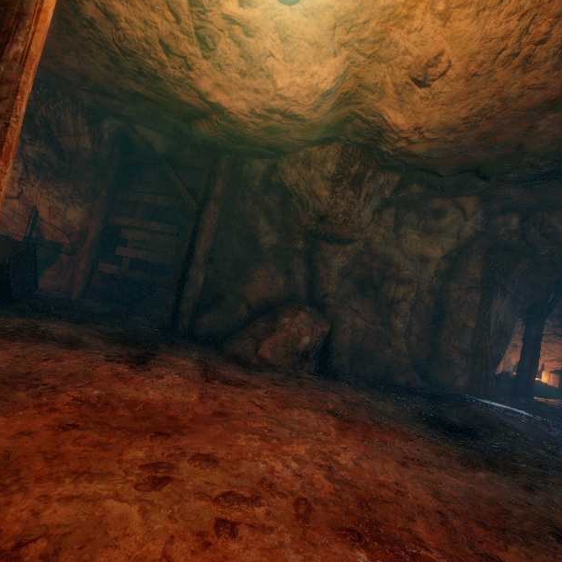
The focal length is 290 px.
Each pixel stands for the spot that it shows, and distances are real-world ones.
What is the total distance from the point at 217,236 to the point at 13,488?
761 cm

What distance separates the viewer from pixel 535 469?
330cm

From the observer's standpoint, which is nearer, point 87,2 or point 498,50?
point 498,50

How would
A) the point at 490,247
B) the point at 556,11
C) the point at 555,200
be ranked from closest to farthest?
the point at 556,11, the point at 555,200, the point at 490,247

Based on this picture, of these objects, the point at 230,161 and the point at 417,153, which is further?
the point at 230,161

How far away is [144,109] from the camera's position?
687cm

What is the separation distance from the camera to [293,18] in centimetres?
387

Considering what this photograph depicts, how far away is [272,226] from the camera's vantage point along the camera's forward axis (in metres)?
8.26

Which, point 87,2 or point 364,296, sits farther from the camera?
point 364,296

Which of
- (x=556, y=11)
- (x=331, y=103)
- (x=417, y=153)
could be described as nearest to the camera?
(x=556, y=11)

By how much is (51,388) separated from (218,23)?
475cm

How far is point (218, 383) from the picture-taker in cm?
392

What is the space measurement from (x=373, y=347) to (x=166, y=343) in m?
5.13

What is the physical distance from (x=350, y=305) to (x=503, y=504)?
5.64 meters

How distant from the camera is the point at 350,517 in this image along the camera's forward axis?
1.85 meters

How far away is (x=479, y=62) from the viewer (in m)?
3.61

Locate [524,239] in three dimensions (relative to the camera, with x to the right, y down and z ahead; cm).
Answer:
(666, -113, 819)

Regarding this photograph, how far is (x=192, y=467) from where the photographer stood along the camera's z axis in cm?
198

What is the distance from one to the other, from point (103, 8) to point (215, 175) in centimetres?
344

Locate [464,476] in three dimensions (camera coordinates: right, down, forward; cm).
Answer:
(177, 188, 284)

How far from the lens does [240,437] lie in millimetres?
2593

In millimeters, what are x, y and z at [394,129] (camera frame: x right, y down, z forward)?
(1894, -2543, 5002)

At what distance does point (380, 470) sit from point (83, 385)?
2856 millimetres
